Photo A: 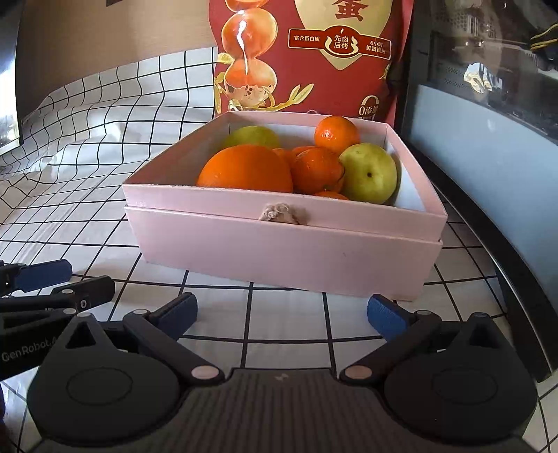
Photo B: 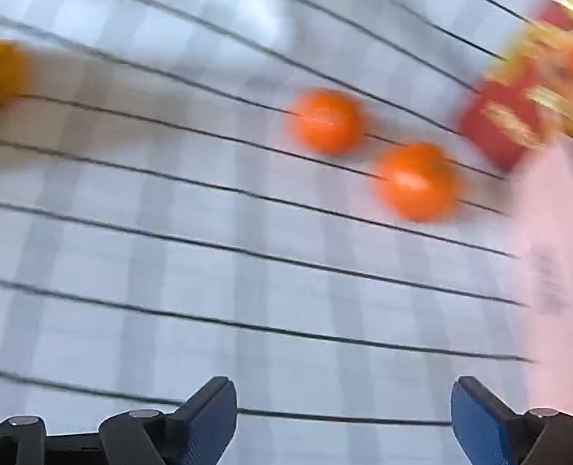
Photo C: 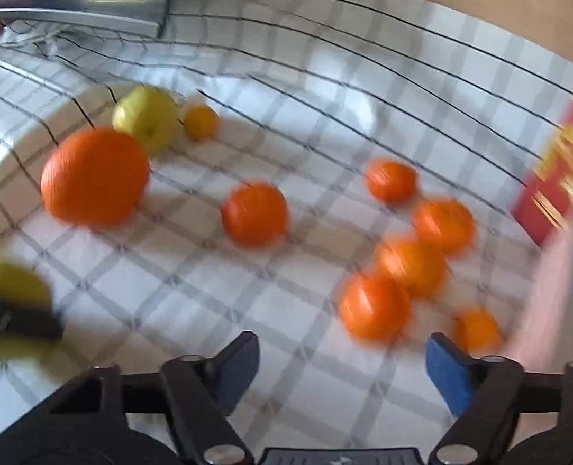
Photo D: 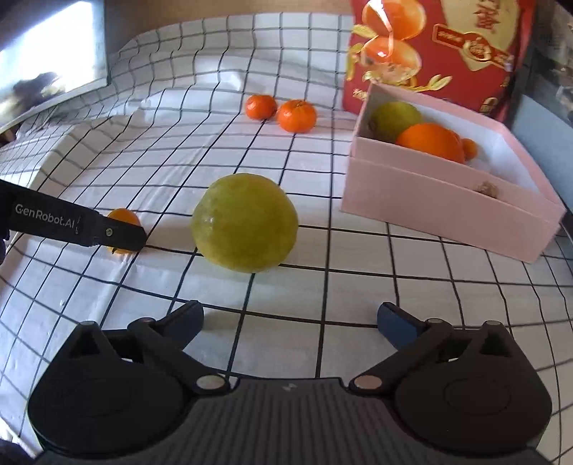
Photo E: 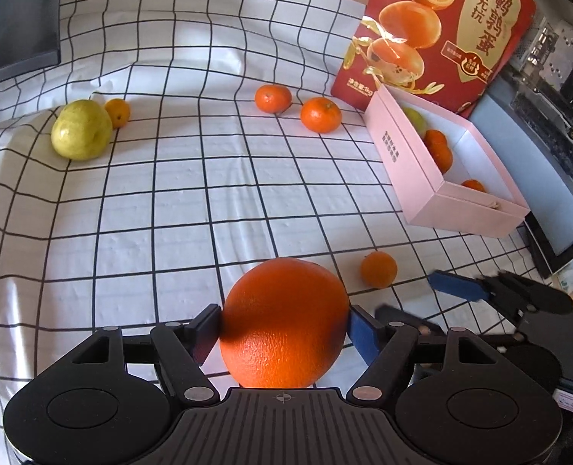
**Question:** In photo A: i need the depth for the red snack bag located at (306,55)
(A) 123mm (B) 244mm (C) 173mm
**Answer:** B

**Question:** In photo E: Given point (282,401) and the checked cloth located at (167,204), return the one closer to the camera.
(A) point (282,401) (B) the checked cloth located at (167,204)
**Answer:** A

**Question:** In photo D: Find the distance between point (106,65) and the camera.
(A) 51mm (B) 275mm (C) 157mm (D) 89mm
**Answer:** B

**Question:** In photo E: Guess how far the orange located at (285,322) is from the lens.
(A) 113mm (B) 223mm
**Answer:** A

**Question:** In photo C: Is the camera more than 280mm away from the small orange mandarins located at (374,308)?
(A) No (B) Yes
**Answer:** A

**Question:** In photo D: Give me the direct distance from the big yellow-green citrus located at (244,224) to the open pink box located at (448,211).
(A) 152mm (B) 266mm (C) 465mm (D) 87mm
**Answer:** A

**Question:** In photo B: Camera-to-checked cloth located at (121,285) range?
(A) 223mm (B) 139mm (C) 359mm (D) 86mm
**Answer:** A

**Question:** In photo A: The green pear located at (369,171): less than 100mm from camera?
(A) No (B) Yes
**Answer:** A

